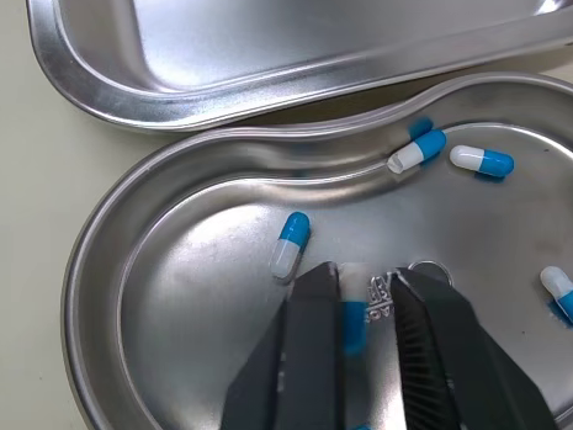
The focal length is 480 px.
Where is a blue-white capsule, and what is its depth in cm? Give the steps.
Pixel: (295, 235)
Endpoints: (277, 276), (304, 214)
Span in pixels = √((304 − 277)² + (276 − 214)²) = 68 px
True span ≈ 2.1 cm
Distance = focal length × true span ÷ span in pixels = 480 × 2.1 ÷ 68 = 14.8 cm
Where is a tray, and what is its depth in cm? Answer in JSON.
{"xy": [171, 38], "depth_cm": 18.3}
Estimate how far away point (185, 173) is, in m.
0.14
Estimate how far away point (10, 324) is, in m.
0.15
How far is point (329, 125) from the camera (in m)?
0.14
